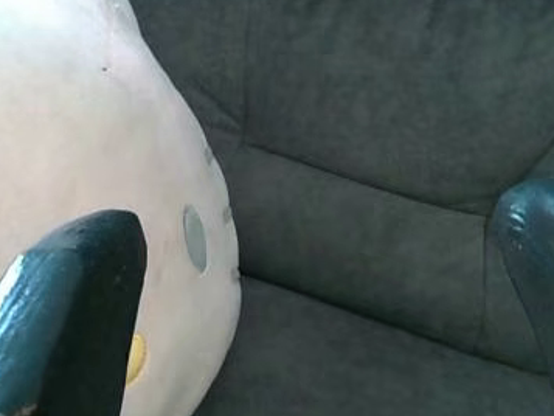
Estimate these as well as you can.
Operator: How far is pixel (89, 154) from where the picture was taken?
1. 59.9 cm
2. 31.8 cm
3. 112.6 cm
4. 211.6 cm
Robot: 2
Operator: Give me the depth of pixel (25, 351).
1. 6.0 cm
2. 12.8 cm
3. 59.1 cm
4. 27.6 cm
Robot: 1
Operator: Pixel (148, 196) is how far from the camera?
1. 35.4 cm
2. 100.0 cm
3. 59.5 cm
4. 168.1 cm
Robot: 1
